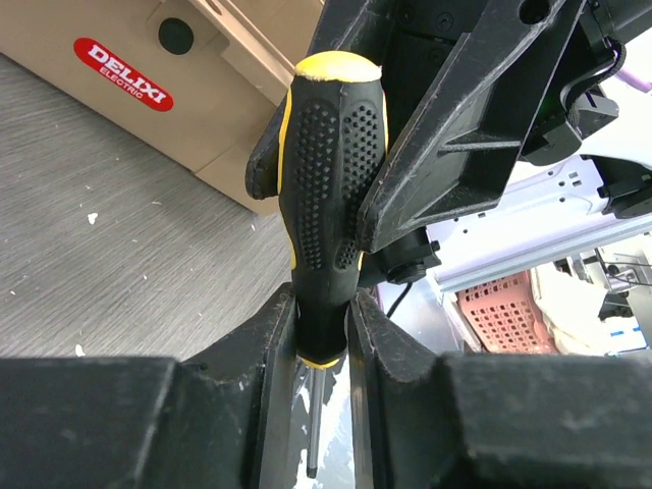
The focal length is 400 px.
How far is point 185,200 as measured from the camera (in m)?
0.404

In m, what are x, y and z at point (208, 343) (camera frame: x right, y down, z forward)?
(-0.108, 0.089, 0.364)

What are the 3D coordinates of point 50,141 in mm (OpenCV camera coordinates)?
(-219, -83, 314)

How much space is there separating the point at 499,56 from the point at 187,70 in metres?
0.264

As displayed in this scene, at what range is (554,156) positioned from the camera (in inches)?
10.25

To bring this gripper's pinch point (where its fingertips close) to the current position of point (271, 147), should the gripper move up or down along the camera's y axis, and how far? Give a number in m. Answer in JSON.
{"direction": "up", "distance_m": 0.045}

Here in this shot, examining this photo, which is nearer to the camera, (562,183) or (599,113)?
(599,113)

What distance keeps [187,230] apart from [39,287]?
5.62 inches

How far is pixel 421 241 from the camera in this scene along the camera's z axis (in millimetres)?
500

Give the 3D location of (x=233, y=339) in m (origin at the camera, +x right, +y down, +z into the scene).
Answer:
(-0.021, 0.021, 0.091)

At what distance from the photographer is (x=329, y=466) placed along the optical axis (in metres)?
0.424

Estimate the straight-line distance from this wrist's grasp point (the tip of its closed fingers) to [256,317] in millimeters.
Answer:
46

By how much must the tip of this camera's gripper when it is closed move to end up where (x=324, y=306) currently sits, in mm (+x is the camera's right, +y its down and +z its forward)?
(2, 1, -27)

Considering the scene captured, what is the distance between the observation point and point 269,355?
3.20 inches

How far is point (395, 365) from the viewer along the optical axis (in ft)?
0.245

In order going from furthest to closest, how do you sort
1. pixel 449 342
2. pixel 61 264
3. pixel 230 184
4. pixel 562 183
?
pixel 449 342 > pixel 562 183 > pixel 230 184 > pixel 61 264

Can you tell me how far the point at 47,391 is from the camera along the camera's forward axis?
0.033 m

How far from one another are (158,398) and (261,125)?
340 mm

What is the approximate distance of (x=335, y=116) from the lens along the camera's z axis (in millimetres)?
91

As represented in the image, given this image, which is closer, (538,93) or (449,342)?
(538,93)

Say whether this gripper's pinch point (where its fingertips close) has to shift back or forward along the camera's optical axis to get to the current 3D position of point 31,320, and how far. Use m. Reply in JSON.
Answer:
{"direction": "forward", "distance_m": 0.111}

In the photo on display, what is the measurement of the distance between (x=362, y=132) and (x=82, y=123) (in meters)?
0.338

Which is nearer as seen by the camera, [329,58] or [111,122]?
[329,58]

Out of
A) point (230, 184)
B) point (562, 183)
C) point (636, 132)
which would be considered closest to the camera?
point (636, 132)

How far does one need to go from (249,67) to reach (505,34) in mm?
210

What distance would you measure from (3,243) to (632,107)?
46.1 centimetres

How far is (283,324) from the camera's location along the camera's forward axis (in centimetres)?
10.2
